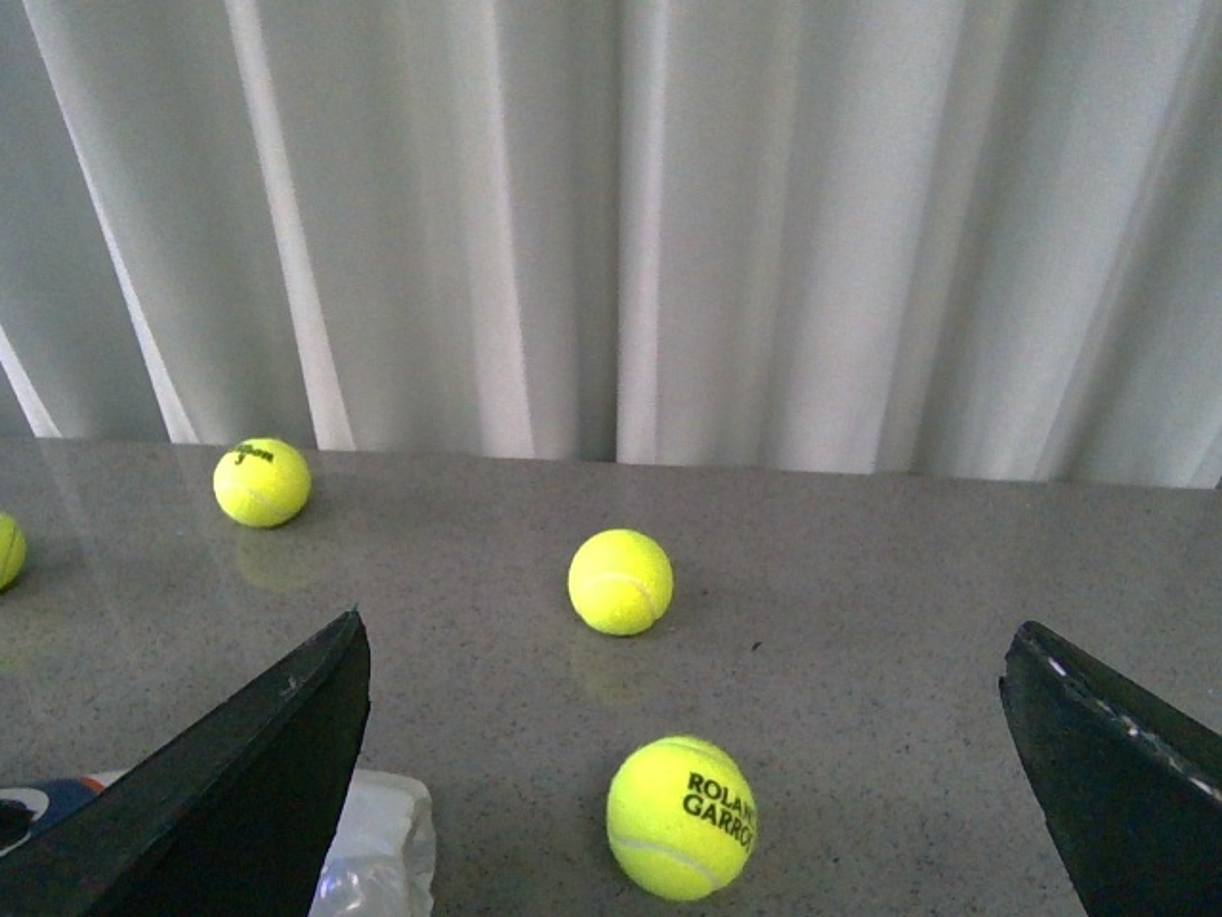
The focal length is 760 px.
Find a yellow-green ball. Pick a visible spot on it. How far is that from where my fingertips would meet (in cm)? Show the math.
Where the fingertips would meet: at (671, 638), depth ≈ 10.0 cm
Yellow-green ball: at (260, 478), depth ≈ 56.0 cm
Ahead = object depth - fingertip depth = 56.0 - 10.0 = 46.0 cm
Right of the fingertips ≈ -26.8 cm
Down from the fingertips ≈ -1.5 cm
Distance = √(ahead² + right² + down²) = √(46.0² + (-26.8)² + (-1.5)²) = 53.3 cm
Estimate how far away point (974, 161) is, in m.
0.564
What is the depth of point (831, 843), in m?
0.372
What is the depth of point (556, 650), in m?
0.485
